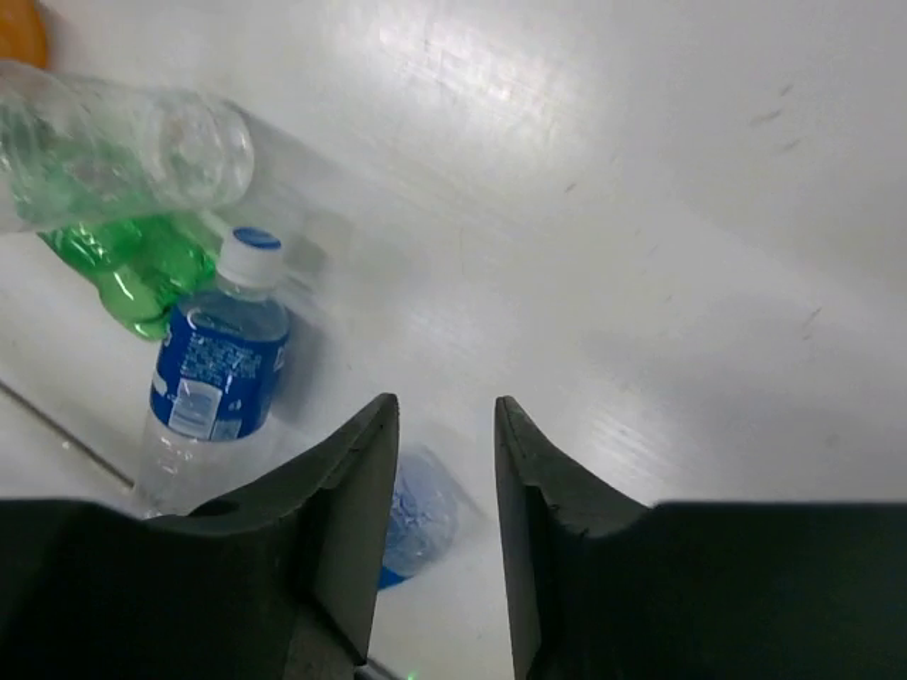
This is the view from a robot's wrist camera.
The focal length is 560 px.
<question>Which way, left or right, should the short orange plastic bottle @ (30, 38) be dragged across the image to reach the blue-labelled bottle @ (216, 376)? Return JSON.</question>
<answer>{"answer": "right"}</answer>
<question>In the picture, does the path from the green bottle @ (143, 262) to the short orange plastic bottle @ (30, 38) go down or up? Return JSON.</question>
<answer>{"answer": "up"}</answer>
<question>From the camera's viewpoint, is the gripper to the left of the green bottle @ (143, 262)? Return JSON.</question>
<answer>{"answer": false}</answer>
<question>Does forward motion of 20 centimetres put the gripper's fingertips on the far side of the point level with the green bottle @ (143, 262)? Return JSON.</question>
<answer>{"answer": true}</answer>
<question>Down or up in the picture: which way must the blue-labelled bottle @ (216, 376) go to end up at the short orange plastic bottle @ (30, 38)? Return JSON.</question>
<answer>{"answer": "up"}</answer>
